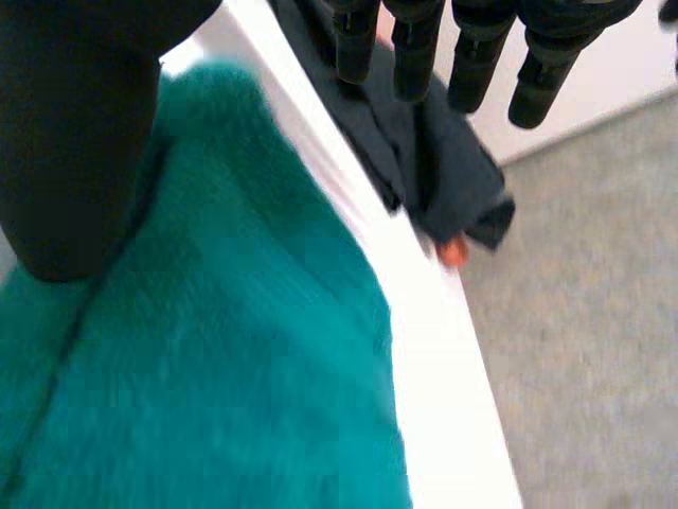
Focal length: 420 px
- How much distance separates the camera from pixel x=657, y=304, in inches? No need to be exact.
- 23 in
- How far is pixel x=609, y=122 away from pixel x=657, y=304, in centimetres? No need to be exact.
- 37 cm
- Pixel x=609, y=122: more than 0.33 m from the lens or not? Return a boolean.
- true
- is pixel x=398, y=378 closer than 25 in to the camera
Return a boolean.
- true
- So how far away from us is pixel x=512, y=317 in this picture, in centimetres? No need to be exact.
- 68 cm
